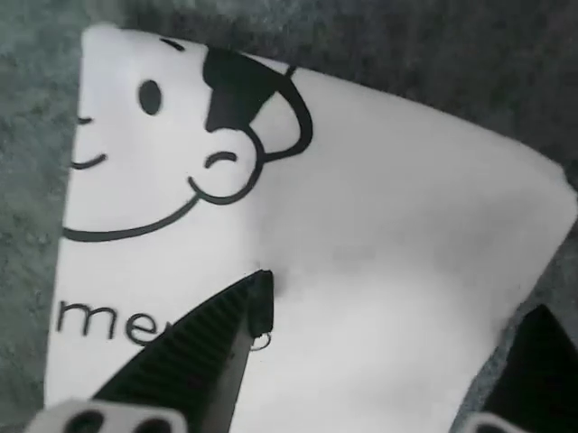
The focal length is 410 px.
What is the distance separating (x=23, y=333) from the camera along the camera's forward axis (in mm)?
189

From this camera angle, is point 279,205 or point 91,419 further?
point 279,205

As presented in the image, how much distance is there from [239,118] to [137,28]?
2.24 inches

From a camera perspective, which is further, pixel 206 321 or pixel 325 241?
pixel 325 241

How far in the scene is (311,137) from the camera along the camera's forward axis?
142 mm

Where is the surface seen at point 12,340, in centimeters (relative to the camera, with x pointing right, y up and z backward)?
(-13.4, -5.8, -19.1)

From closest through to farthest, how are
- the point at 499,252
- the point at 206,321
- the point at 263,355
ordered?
the point at 206,321 → the point at 499,252 → the point at 263,355

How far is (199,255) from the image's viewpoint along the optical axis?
159mm

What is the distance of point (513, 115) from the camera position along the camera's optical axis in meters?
0.135

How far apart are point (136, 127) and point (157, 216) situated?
0.111 feet

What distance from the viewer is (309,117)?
0.140 m

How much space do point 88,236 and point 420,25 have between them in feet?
0.461

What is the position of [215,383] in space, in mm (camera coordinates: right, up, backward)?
(-20, -40, -99)

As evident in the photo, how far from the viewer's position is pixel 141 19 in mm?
150

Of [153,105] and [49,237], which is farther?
[49,237]

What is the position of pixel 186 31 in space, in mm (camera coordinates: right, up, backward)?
(-40, 67, -148)

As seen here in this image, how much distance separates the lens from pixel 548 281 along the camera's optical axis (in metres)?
0.146

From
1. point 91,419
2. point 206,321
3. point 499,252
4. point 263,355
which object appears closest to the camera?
point 91,419

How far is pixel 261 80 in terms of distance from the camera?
13.1 cm

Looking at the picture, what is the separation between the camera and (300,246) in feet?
0.500

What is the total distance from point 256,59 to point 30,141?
0.105 metres

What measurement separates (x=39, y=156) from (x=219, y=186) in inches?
3.22

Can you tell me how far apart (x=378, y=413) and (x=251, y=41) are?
151mm
